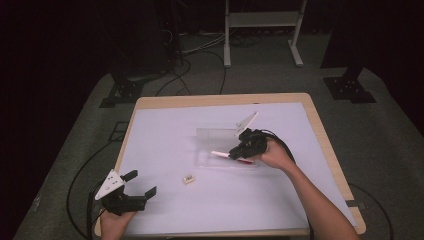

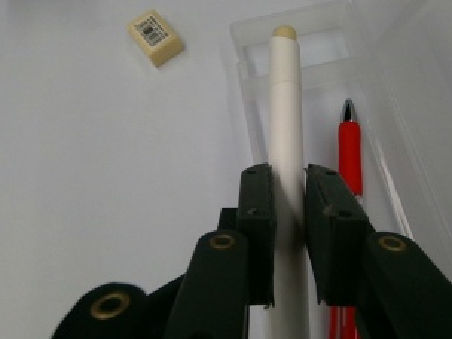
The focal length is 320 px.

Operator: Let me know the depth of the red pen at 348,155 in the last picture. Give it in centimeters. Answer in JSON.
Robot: {"result_cm": 15.3}
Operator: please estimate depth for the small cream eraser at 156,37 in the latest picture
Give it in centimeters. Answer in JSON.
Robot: {"result_cm": 20.3}
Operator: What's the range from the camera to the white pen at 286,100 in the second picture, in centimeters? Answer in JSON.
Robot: {"result_cm": 9.5}
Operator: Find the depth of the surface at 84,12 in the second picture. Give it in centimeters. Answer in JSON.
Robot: {"result_cm": 24.4}
